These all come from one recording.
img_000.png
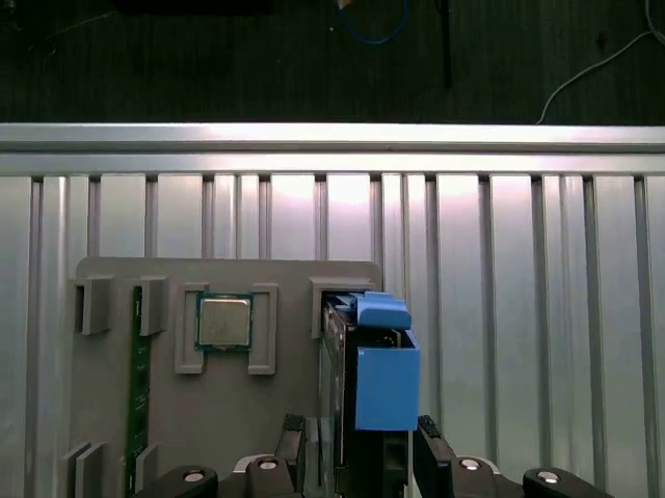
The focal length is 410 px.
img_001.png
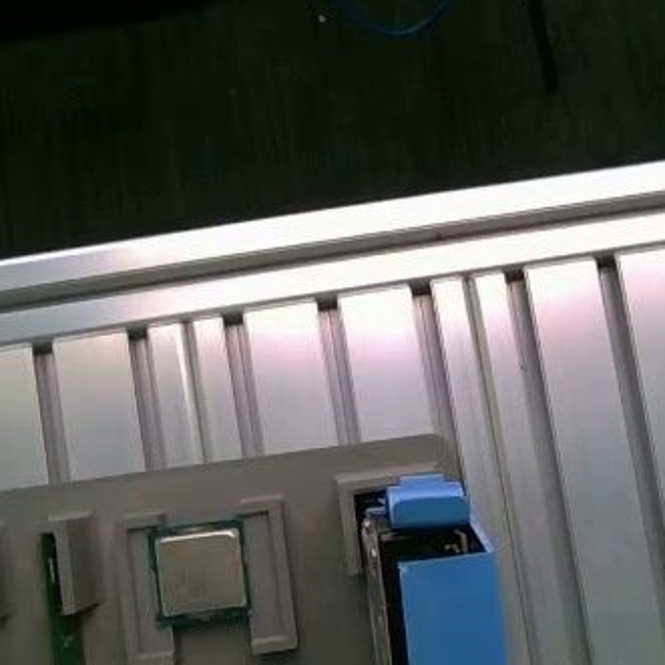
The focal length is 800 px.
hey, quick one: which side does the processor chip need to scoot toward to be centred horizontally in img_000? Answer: right
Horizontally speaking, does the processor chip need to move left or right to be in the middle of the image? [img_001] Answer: right
